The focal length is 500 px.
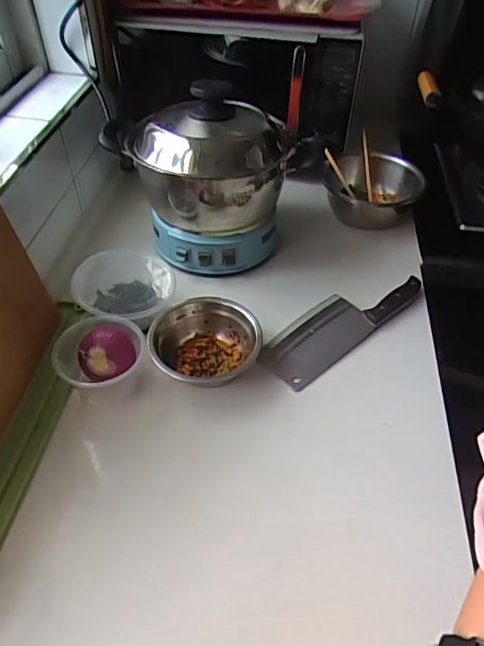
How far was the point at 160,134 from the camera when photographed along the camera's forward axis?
2.401ft

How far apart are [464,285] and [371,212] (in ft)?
0.704

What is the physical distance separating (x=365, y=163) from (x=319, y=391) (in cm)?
52.9

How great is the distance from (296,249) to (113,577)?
1.920ft

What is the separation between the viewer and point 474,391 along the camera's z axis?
3.434 feet

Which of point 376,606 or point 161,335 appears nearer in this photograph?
point 376,606

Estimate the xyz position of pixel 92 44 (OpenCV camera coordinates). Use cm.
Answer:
(-26.9, -50.0, 90.6)

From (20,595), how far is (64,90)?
2.640 ft

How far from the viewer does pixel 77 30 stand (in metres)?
0.878

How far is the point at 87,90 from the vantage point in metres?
0.876

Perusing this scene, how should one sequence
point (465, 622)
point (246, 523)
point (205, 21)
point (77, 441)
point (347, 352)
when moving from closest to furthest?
1. point (465, 622)
2. point (246, 523)
3. point (77, 441)
4. point (347, 352)
5. point (205, 21)

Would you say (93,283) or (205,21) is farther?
(205,21)

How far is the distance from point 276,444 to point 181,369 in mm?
172

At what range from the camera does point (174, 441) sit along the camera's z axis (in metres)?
0.642

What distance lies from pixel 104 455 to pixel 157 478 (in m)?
0.074

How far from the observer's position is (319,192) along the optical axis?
1.085 metres

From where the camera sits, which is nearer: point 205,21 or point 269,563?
point 269,563

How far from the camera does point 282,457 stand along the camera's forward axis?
623 mm

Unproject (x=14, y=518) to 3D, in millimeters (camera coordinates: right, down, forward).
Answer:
(-262, 225, 581)

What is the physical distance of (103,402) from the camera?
0.676m

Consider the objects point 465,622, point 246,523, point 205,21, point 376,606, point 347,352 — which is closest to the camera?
point 465,622

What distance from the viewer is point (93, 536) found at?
1.844ft

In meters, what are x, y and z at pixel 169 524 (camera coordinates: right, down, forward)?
(-0.082, 0.228, 0.572)
